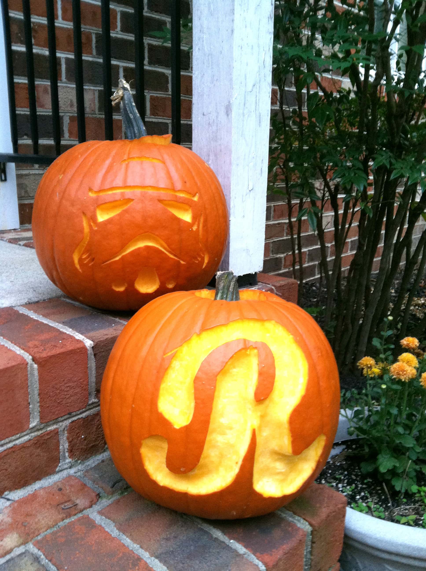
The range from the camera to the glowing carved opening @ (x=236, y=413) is 88.2 centimetres.
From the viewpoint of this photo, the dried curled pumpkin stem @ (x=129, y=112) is 117.7 centimetres away.
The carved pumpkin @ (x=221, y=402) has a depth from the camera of 88.4 centimetres.
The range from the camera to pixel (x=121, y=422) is 91.6 centimetres.
